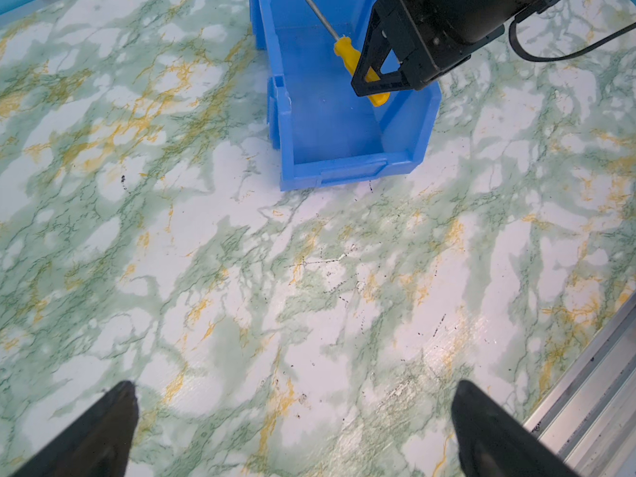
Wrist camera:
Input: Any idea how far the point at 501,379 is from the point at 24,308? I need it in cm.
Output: 49.8 cm
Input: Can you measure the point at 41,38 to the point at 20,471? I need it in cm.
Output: 49.3 cm
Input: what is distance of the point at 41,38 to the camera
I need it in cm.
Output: 35.5 cm
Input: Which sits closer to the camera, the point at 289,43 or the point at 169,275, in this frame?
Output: the point at 169,275
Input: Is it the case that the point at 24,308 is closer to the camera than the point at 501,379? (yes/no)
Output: yes
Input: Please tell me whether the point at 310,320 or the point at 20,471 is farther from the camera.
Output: the point at 310,320
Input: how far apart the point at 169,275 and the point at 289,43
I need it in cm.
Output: 31.6 cm
